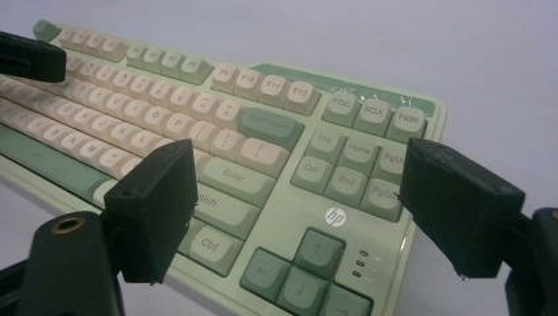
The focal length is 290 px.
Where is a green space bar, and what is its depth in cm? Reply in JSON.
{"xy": [54, 166], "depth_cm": 17.8}
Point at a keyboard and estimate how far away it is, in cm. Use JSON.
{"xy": [295, 246], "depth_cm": 13.6}
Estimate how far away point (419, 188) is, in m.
0.09
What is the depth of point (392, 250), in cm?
13.0
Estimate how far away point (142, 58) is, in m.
0.22
